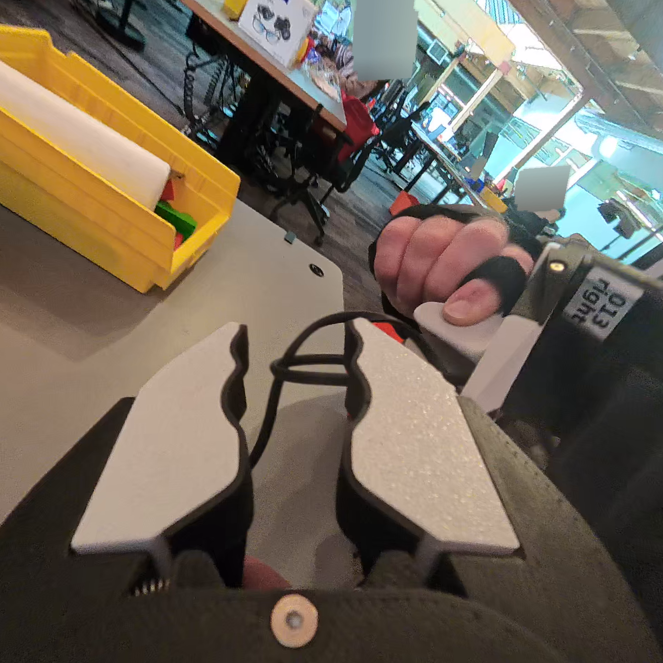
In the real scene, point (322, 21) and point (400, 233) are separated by 5.98 m, point to point.
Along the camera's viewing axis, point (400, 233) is 0.25 m out.
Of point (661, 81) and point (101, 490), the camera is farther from point (661, 81).
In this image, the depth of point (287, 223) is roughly 2.64 m.
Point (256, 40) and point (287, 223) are 1.11 m apart.
